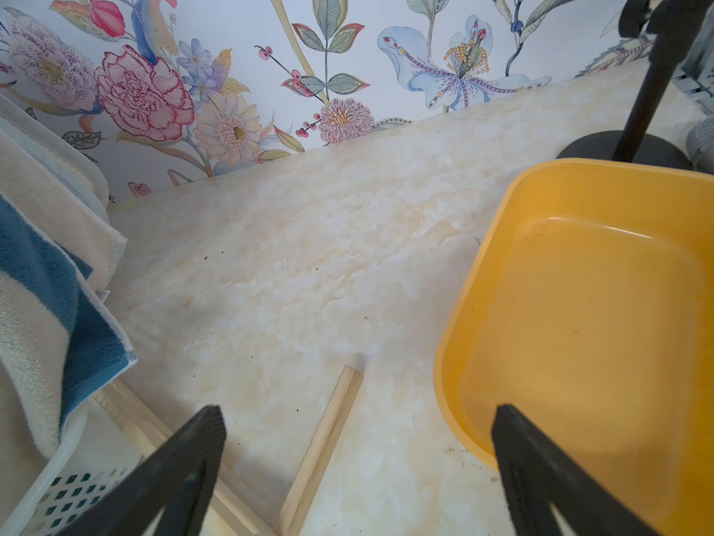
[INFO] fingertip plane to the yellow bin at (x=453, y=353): 111 mm
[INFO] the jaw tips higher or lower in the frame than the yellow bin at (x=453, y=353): lower
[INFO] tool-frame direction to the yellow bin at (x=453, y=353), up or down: down
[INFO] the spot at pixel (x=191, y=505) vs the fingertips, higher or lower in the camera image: lower
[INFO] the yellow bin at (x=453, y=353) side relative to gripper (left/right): right
